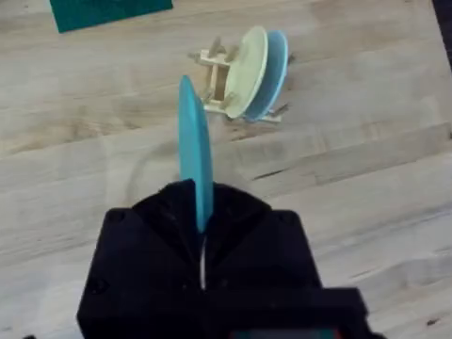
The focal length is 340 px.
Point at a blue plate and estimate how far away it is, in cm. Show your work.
Pixel: (276, 69)
Endpoints: (257, 120), (283, 33)
Size in pixels = sqrt((283 - 257)^2 + (120 - 33)^2) = 91 px
Real size: about 10.3 cm
Distance = focal length * real size / size in pixels = 340 * 10.3 / 91 = 38.5 cm
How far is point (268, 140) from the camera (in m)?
0.50
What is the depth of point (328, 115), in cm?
51.3
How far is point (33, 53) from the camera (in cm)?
45.6
